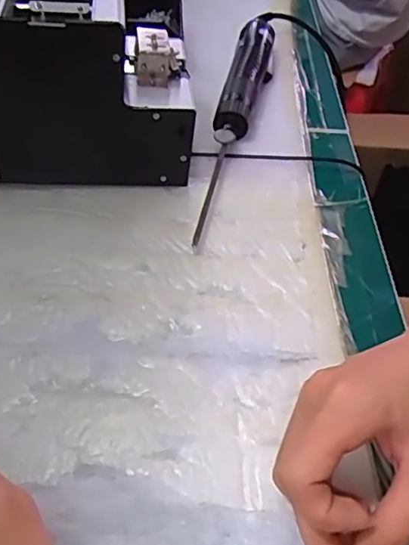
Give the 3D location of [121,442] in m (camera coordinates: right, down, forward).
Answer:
(-0.046, 0.092, 0.327)

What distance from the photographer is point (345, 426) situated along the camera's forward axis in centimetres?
25.7

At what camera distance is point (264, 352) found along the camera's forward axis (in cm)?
37.8

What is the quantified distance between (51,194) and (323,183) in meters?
0.237

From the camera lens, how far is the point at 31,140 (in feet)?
1.442

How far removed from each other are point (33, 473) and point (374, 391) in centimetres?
17.7

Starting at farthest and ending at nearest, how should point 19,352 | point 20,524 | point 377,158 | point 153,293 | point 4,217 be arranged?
point 377,158
point 4,217
point 153,293
point 19,352
point 20,524

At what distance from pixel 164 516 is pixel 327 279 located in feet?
0.658

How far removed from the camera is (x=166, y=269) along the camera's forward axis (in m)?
0.417

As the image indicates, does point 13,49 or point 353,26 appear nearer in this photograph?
point 13,49

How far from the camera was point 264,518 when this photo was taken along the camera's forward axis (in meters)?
0.307

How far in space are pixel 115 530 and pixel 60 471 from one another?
0.137 ft

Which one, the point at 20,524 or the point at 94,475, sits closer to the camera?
the point at 20,524

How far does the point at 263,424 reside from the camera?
342mm

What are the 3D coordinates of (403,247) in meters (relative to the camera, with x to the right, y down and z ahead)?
(0.400, -0.052, 1.197)

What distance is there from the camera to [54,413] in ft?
1.098

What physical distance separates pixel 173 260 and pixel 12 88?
0.171 meters

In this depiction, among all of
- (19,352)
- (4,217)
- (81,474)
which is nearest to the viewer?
(81,474)

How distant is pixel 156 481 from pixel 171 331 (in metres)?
0.098

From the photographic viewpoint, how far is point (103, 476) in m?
0.314

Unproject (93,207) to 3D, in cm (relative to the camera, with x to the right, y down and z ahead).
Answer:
(-8.9, -5.2, 46.0)

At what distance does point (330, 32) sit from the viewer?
1203 millimetres
